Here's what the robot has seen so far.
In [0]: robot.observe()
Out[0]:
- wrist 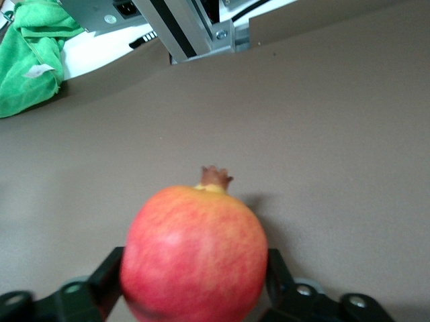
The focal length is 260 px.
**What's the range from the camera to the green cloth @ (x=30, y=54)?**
~432 mm

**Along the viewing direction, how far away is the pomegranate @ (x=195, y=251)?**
~110 mm

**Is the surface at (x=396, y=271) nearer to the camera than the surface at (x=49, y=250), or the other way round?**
the surface at (x=396, y=271)

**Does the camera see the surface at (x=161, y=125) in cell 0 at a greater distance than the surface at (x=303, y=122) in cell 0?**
yep

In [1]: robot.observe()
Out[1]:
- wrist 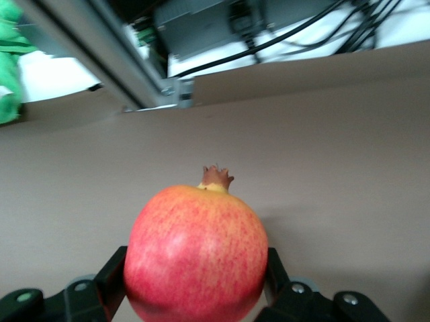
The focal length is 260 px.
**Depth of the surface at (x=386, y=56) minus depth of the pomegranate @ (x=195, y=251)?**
~157 mm

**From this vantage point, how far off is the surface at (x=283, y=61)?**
~290 mm

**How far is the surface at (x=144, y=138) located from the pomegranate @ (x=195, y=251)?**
~220 mm

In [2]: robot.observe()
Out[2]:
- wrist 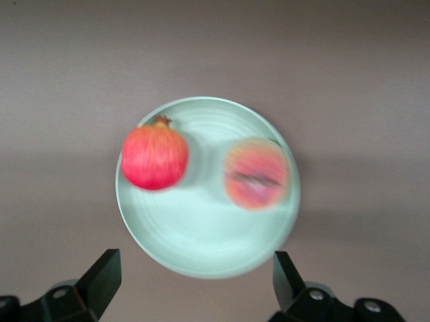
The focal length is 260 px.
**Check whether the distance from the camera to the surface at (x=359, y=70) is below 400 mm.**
yep

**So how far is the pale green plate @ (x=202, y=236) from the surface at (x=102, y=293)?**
~231 mm

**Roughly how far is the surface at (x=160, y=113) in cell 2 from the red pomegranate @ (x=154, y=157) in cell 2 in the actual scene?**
~68 mm

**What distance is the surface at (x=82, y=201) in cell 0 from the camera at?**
~252 mm

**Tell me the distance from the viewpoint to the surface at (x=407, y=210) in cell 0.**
~150 mm

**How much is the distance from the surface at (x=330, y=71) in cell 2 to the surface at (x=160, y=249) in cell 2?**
~313 mm

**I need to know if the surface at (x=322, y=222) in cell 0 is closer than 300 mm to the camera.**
yep

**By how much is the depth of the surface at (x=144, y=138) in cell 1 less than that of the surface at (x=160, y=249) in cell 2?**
47 mm

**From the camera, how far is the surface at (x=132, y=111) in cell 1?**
~318 mm

